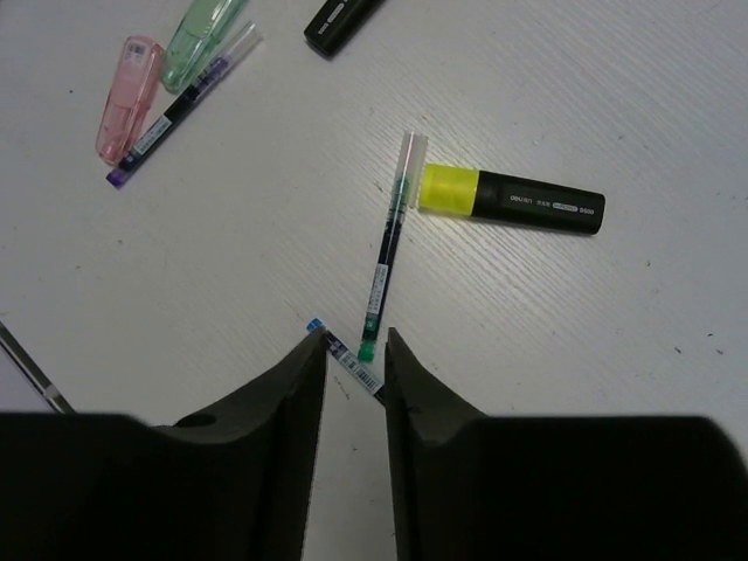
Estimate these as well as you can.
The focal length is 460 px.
- From the tips of the fingers, how far forward along the approach axis is the green-capped highlighter near (x=208, y=18)? Answer in mm. Answer in JSON.
- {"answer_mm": 240}
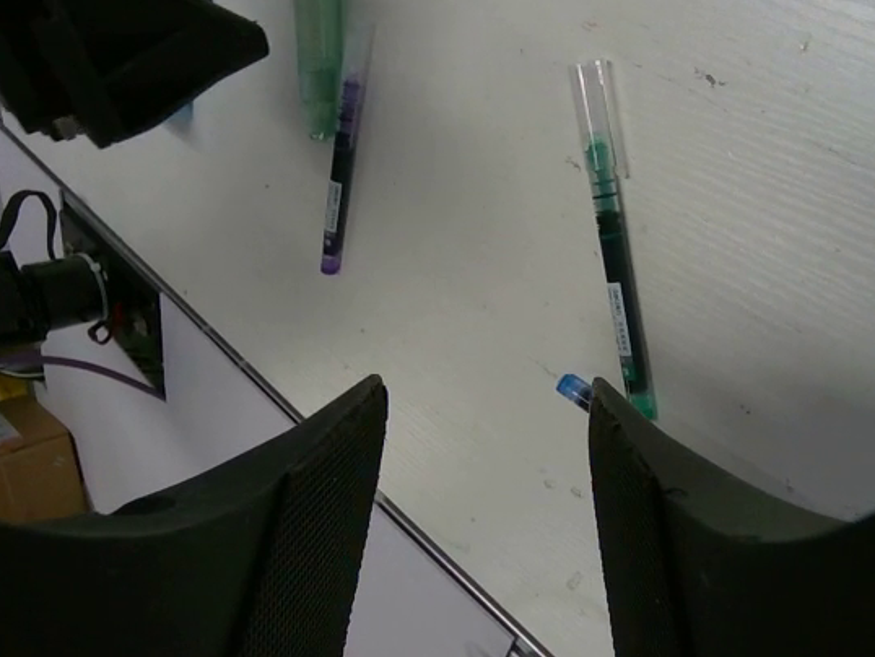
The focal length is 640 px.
- From the tips of the fingers, how far forward along the approach axis is the thin green-inked pen near (x=589, y=77)? Answer in mm. Answer in JSON.
- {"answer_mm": 138}
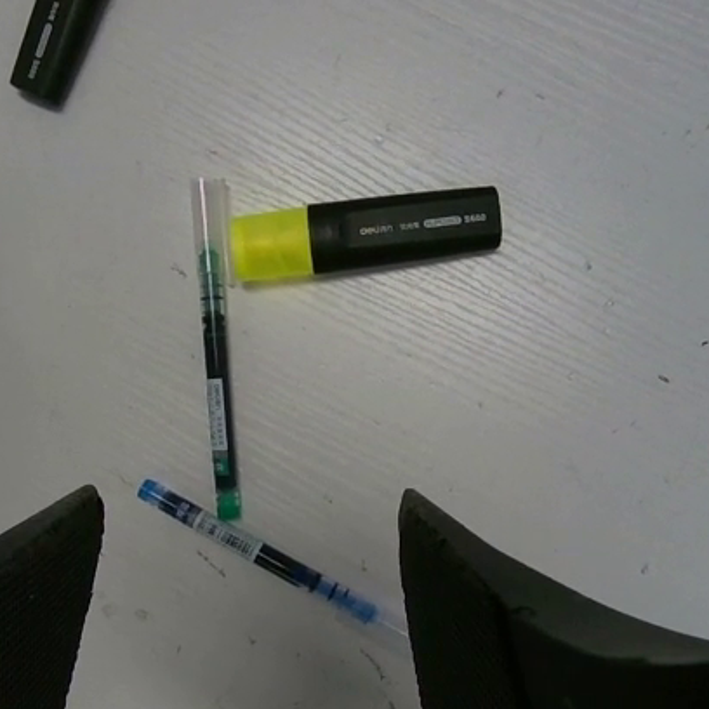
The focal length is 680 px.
- From the tips of the fingers, how far forward along the approach axis is the yellow cap near (x=270, y=244)? Answer in mm. Answer in JSON.
- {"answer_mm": 144}
